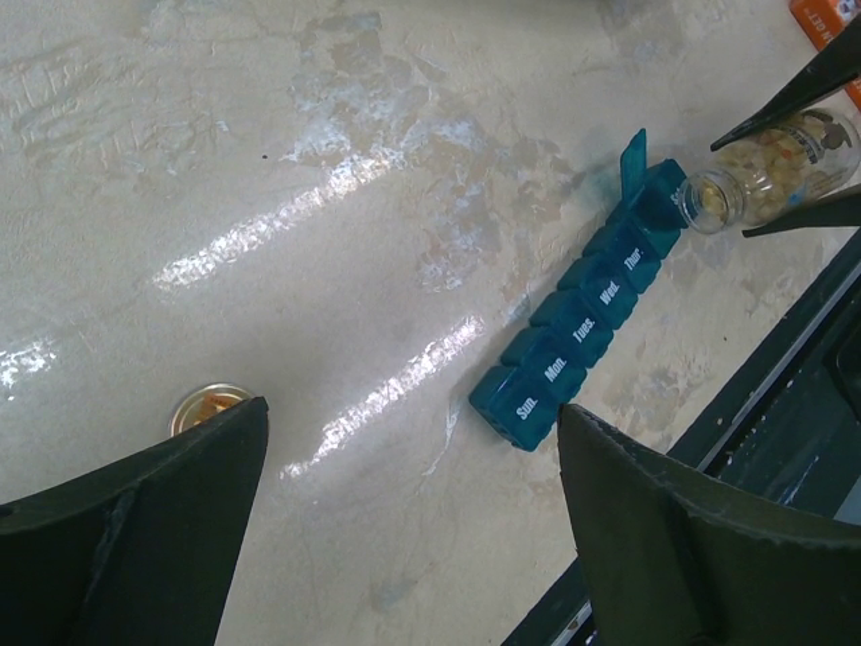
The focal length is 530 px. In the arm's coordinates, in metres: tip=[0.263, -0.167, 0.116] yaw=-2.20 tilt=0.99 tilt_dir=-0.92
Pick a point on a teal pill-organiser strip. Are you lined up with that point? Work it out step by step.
Teal pill-organiser strip: pixel (521, 393)
Going straight down, the gripper lands at: (326, 398)
Offset right in the image ≈ 0.093 m
Offset up in the image ≈ 0.002 m
Image right, in the arm's axes = (cos(yaw), sin(yaw)) = (cos(-2.20), sin(-2.20)) = (-0.589, -0.808)
Image up, in the arm's axes = (-sin(yaw), cos(yaw)) = (0.808, -0.589)
Move = offset right × image right + offset up × image up = 0.093 × (-0.589, -0.808) + 0.002 × (0.808, -0.589) = (-0.053, -0.076) m
New position = tip + move = (0.263, -0.167) + (-0.053, -0.076) = (0.210, -0.243) m
Length of the move = √((-0.053)² + (-0.076)²) = 0.093 m
Lined up (within 0.02 m)? 0.093 ≥ 0.02, so no
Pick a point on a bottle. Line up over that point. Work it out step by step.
Bottle: pixel (790, 164)
Going straight down, the gripper lands at: (326, 398)
Offset right in the image ≈ 0.225 m
Offset up in the image ≈ 0.123 m
Image right, in the arm's axes = (cos(yaw), sin(yaw)) = (cos(-2.20), sin(-2.20)) = (-0.589, -0.808)
Image up, in the arm's axes = (-sin(yaw), cos(yaw)) = (0.808, -0.589)
Move = offset right × image right + offset up × image up = 0.225 × (-0.589, -0.808) + 0.123 × (0.808, -0.589) = (-0.033, -0.254) m
New position = tip + move = (0.263, -0.167) + (-0.033, -0.254) = (0.230, -0.421) m
Length of the move = √((-0.033)² + (-0.254)²) = 0.256 m
Lined up before the move (within 0.02 m)? 0.256 ≥ 0.02, so no
